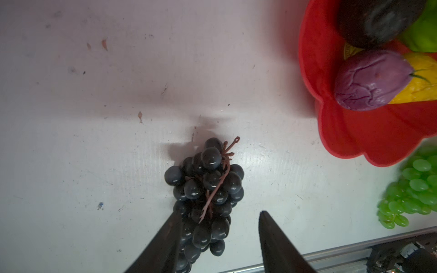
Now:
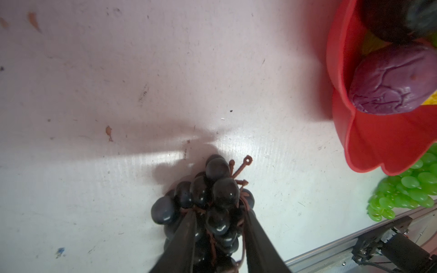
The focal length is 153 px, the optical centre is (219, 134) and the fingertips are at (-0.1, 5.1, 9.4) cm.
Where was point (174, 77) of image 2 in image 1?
[186, 78]
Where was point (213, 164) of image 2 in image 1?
[209, 141]
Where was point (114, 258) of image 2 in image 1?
[136, 219]
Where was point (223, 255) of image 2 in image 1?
[218, 214]
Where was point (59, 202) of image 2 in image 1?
[104, 165]
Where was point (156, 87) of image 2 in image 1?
[173, 85]
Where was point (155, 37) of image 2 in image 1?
[174, 51]
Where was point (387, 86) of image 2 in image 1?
[357, 84]
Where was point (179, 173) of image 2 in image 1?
[187, 152]
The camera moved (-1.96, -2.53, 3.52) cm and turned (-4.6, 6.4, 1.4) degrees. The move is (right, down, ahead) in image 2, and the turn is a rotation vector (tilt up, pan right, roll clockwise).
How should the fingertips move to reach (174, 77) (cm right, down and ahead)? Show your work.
Same point in image 1: (186, 78)
Lens distortion: small, but non-square pixels can throw off triangulation
Estimated depth ≈ 10.8 cm
Right of the camera ≈ -3.2 cm
Down from the camera ≈ -3.8 cm
From the fingertips = (right, down, depth) - fingertips = (-3.2, -3.8, 10.8) - (-0.1, 5.1, 9.4) = (-3.1, -8.9, 1.4) cm
Would the fingertips close on that exact spot? no
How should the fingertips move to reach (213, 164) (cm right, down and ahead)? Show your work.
Same point in image 1: (209, 141)
Lens distortion: small
Without the rotation = (209, 141) rotated by (4.6, -6.4, -1.4) degrees = (192, 129)
Shift in y = 129 - 164 = -35 px
Pixels from centre = 129 - 134 = -5 px
Depth = (focal length * move down - pixels from centre * move ahead) / shift = (153 * (-2.53) - (-5) * 3.52) / (-35) = (-387.09 - (-17.6)) / (-35) = -369.49 / (-35) = 10.6 cm
Right of the camera ≈ -0.5 cm
Down from the camera ≈ 1.9 cm
From the fingertips = (right, down, depth) - fingertips = (-0.5, 1.9, 10.6) - (-0.1, 5.1, 9.4) = (-0.4, -3.2, 1.2) cm
Would the fingertips close on that exact spot? no
